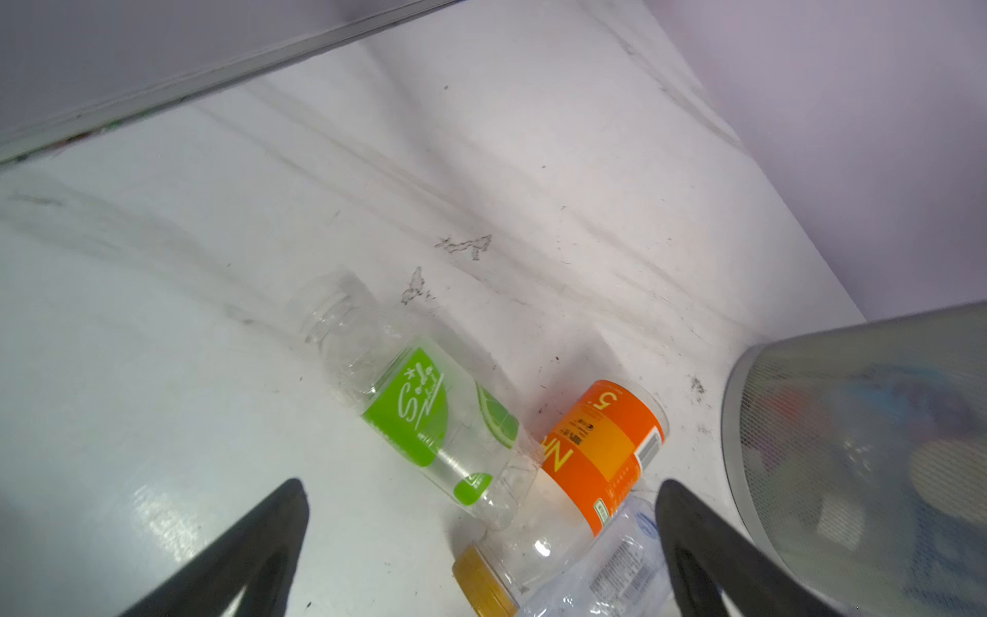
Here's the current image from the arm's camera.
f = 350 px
How far left or right of the fingertips is the orange-label bottle?
Right 7.1 cm.
